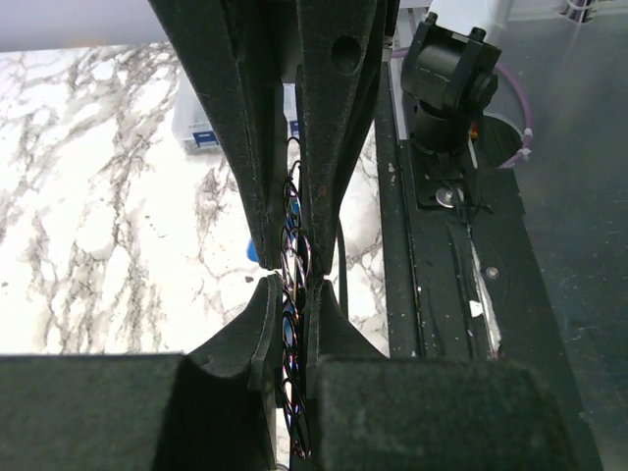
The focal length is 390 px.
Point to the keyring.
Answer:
(291, 246)

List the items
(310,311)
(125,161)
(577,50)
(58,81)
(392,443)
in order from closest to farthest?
(392,443)
(310,311)
(125,161)
(577,50)
(58,81)

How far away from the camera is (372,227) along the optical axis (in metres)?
0.424

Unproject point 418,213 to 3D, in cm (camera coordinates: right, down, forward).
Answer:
(11.3, -3.0, 43.0)

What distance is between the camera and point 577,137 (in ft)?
1.532

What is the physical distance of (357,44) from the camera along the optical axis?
9.5cm

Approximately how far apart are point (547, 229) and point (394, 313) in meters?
0.189

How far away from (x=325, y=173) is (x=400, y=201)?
1.111 ft

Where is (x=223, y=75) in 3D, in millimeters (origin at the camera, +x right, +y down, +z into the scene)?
(-25, -44, 103)

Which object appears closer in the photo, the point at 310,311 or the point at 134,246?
the point at 310,311

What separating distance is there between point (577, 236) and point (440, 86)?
212 millimetres

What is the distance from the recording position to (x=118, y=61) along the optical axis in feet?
2.081

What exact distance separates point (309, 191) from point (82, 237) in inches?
16.61

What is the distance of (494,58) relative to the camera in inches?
13.96

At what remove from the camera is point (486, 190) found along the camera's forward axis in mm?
435

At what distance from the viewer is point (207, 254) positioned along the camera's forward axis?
0.421m

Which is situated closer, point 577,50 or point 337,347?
point 337,347

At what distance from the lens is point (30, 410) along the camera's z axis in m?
0.031
